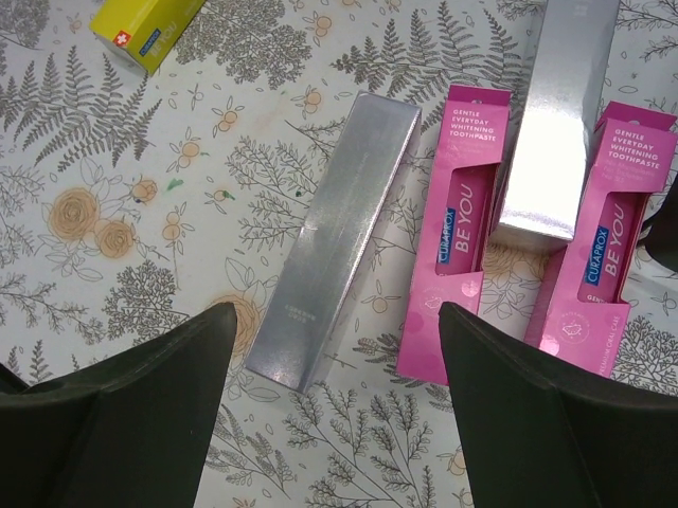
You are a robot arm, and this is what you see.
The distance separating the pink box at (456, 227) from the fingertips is 4 in.
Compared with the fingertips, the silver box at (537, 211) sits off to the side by 4 in right.
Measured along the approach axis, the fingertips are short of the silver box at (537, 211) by 3 in.
